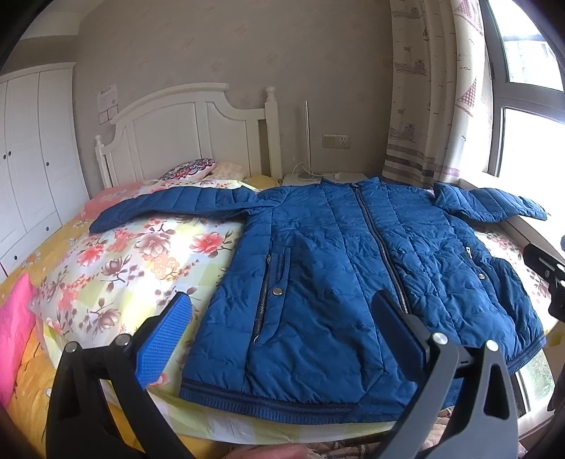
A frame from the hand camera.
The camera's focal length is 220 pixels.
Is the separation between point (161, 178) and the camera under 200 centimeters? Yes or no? yes
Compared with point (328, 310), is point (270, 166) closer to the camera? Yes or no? no
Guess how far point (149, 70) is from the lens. 102.6 centimeters, roughly.
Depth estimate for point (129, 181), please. 142.0 centimeters or so.
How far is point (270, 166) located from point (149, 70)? 120.3 centimeters or so.
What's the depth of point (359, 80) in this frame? Looks like 104.1 centimeters.
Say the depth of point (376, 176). I'd estimate 134.7 centimeters.
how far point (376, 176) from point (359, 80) Best guess: 65.0 centimeters.
